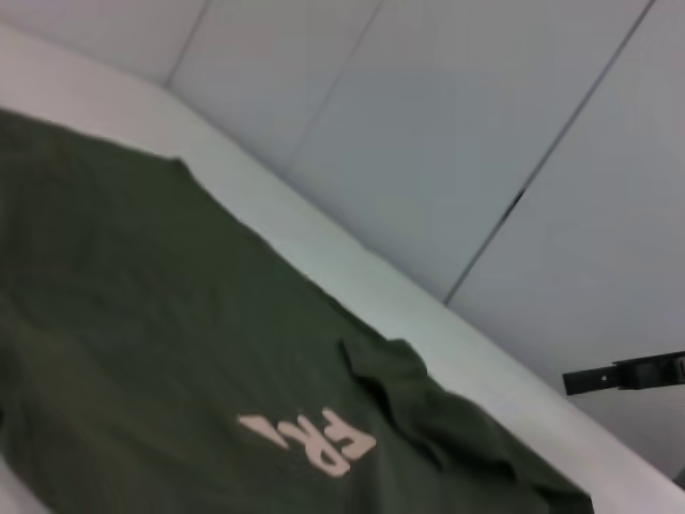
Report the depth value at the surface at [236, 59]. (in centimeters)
124.2 cm.

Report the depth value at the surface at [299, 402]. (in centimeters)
46.6 cm.

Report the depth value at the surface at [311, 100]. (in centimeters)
116.3 cm.

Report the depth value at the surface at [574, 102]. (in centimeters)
93.9 cm.

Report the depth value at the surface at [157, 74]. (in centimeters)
127.8 cm.

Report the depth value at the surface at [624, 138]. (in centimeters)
90.5 cm.

